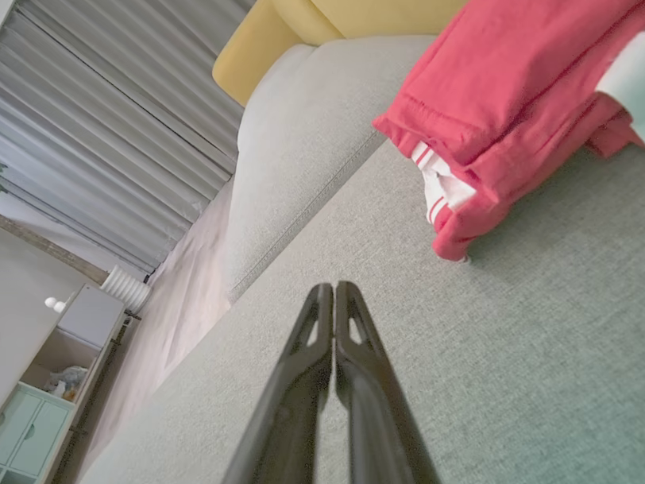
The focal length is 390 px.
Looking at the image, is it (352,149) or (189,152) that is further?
(189,152)

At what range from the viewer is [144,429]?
42.5 centimetres

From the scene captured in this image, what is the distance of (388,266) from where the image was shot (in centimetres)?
24.0

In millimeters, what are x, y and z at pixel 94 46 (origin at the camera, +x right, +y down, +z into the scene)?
(-1828, -1571, 3230)

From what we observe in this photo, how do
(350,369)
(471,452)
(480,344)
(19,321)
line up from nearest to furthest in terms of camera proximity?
(350,369) → (471,452) → (480,344) → (19,321)

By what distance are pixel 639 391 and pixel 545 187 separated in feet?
0.331

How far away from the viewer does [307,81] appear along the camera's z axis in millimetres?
1032

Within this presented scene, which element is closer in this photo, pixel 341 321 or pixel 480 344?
pixel 341 321

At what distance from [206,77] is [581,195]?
12.190 feet

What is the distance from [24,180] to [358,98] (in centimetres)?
402.4

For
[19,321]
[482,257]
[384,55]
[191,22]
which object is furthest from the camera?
[191,22]

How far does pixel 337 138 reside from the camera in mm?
600

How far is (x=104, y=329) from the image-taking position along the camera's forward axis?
8.855ft

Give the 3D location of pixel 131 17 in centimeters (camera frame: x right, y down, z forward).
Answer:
(-150.9, -177.8, 318.6)

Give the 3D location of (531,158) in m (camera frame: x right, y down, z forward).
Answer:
(0.082, -0.033, 0.153)

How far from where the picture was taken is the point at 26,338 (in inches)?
102.74

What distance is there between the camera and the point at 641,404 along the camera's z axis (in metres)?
0.110

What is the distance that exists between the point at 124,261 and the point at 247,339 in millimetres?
4124

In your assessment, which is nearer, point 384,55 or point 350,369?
point 350,369

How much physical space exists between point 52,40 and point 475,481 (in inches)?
161.65

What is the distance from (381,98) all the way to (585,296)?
47.2cm

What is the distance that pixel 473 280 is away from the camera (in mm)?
184

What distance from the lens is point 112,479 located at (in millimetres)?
414
